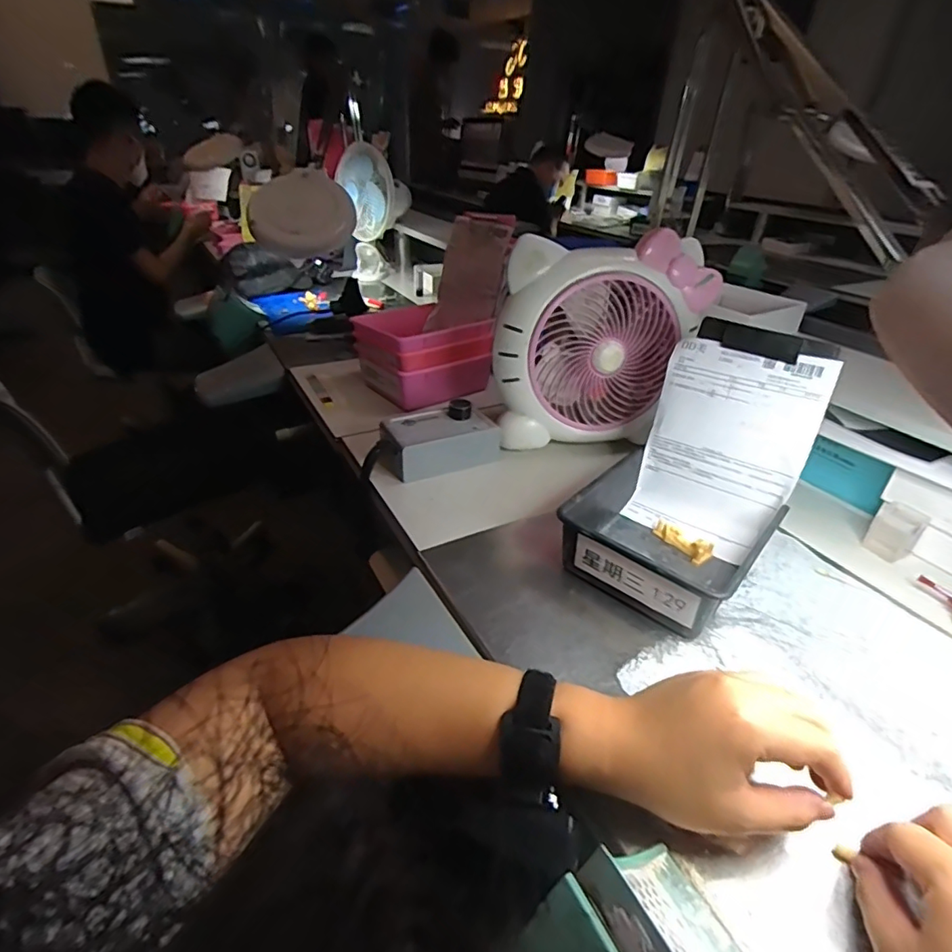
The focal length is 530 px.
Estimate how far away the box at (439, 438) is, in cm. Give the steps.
Edges: (381, 459), (500, 428)
Actual size: about 15.4 cm
Size in the image = sqrt((500 - 381)^2 + (459 - 428)^2) = 123 px
Depth = focal length * actual size / size in the image = 530 * 15.4 / 123 = 66.4 cm
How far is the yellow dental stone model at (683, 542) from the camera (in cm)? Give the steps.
Edges: (652, 528), (712, 556)
Actual size: about 6.7 cm
Size in the image = sqrt((712 - 652)^2 + (556 - 528)^2) = 66 px
Depth = focal length * actual size / size in the image = 530 * 6.7 / 66 = 53.8 cm
